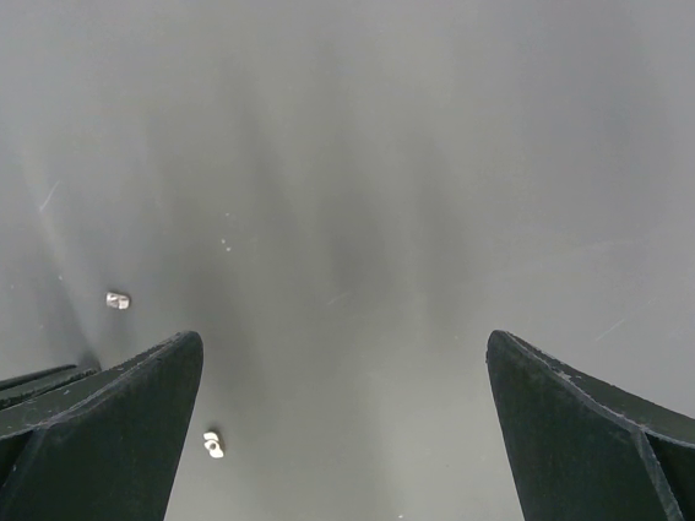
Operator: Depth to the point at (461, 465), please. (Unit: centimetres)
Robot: 25.3 cm
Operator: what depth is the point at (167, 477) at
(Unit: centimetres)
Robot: 12.1 cm
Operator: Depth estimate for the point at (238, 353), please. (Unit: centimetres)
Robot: 27.3 cm
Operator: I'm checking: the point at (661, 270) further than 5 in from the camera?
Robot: yes
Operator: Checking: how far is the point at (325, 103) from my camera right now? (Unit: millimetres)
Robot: 253 mm
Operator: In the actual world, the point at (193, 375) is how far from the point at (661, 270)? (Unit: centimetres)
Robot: 21.7 cm
